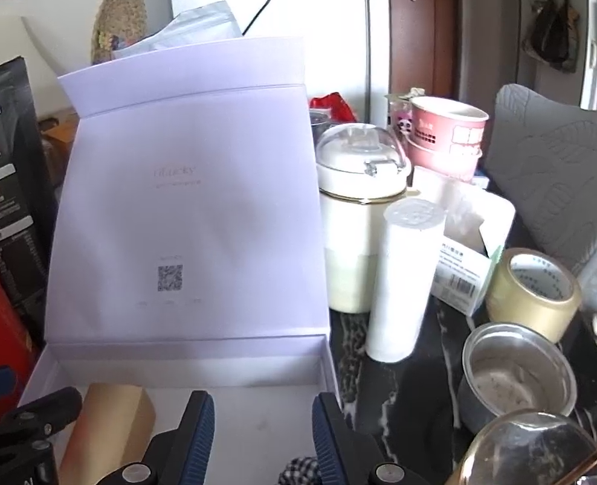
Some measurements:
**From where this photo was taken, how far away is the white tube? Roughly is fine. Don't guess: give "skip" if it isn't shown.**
Maybe 255mm.

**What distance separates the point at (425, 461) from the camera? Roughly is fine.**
About 219mm from the camera.

